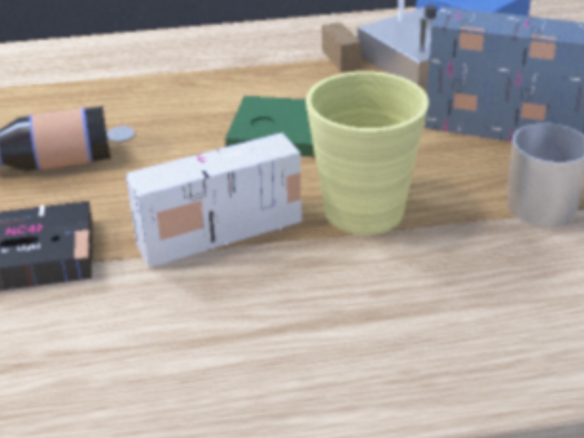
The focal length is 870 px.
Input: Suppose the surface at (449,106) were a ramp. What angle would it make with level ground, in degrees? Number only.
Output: 90
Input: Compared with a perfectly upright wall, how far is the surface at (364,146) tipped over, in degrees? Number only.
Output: 8
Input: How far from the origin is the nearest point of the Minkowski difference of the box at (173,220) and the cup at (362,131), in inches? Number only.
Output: 0.4
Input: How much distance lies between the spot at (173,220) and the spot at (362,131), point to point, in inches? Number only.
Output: 5.6
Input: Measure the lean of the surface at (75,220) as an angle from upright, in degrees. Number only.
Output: 90
